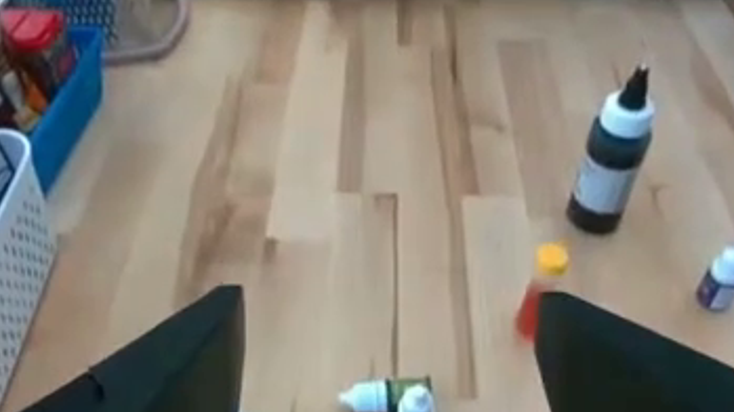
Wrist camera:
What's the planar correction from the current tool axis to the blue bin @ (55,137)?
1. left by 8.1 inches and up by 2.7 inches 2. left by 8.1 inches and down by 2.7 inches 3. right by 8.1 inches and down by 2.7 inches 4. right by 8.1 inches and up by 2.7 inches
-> 2
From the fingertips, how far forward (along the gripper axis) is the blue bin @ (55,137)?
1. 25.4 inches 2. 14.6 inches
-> 2
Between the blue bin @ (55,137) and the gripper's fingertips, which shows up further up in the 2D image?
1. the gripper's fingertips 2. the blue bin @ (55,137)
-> 2
